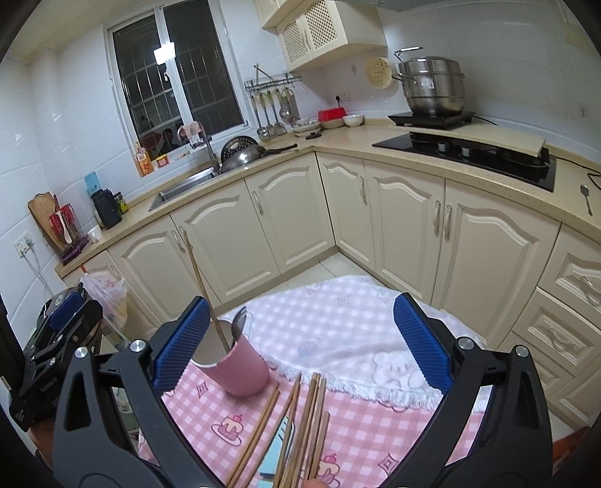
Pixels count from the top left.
(1) How much distance separates the camera from the spot at pixel (204, 239)?
Solution: About 1156 millimeters.
(2) From the camera, how far is the spot at pixel (398, 146)?
Solution: About 852 millimeters.
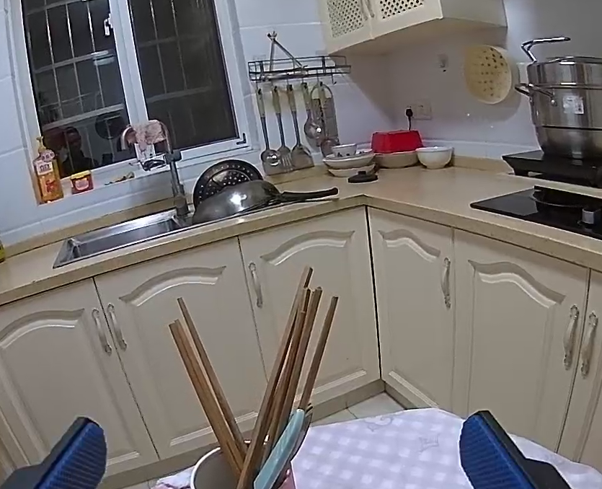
(3) How much distance separates the camera from the spot at pixel (20, 133)?
Solution: About 1422 millimeters.
(4) From the camera, how far is the spot at pixel (80, 142)?
Solution: About 1624 millimeters.
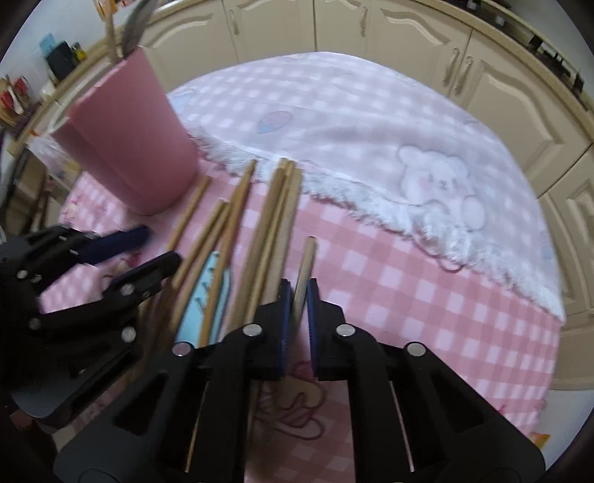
(5) How much distance separates the camera from the spot at pixel (238, 357)?
Solution: About 64 millimeters.
(6) From the camera, how far is the spot at pixel (327, 320)?
Solution: About 89 millimeters.
